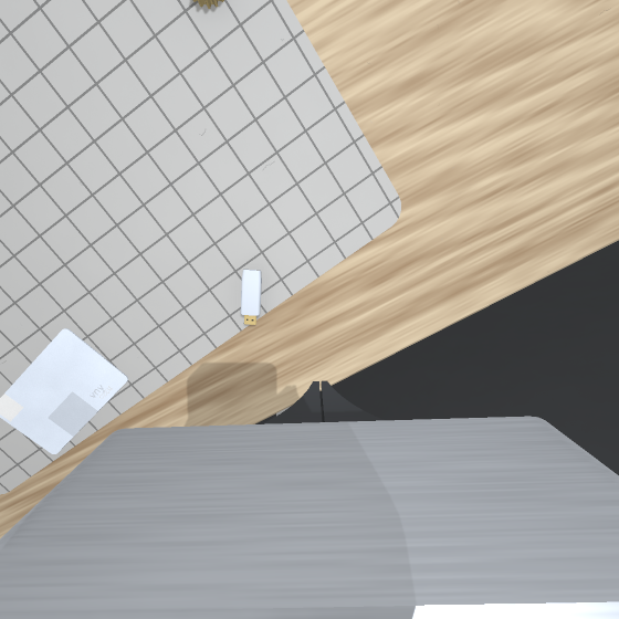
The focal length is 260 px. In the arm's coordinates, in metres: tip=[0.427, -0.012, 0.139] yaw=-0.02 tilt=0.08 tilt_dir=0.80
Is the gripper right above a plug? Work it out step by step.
Plug: pixel (251, 295)
Going straight down, the gripper lands at: (312, 345)
Gap right in the image: about -0.039 m
Gap up in the image: about 0.039 m
Image right, in the arm's axes = (cos(yaw), sin(yaw)) = (cos(-0.02), sin(-0.02)) = (1.000, -0.020)
Image up, in the arm's axes = (-sin(yaw), cos(yaw)) = (0.020, 1.000)
Move = gap right * image right + gap up * image up = -0.039 * (1.000, -0.020) + 0.039 * (0.020, 1.000) = (-0.038, 0.040) m
Target = tip + move = (0.427, -0.012) + (-0.038, 0.040) = (0.389, 0.028) m
Distance to move = sqrt((-0.038)^2 + 0.040^2) = 0.055 m
Lined up (within 0.02 m)? 0.055 >= 0.02, so no
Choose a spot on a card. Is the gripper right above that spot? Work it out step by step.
Card: pixel (60, 391)
Going straight down, the gripper lands at: (312, 345)
Gap right in the image: about -0.180 m
Gap up in the image: about -0.025 m
Image right, in the arm's axes = (cos(yaw), sin(yaw)) = (cos(-0.02), sin(-0.02)) = (1.000, -0.020)
Image up, in the arm's axes = (-sin(yaw), cos(yaw)) = (0.020, 1.000)
Move = gap right * image right + gap up * image up = -0.180 * (1.000, -0.020) + (-0.025) * (0.020, 1.000) = (-0.180, -0.021) m
Target = tip + move = (0.427, -0.012) + (-0.180, -0.021) = (0.247, -0.033) m
Distance to move = sqrt((-0.180)^2 + (-0.021)^2) = 0.181 m
Lined up (within 0.02 m)? 0.181 >= 0.02, so no
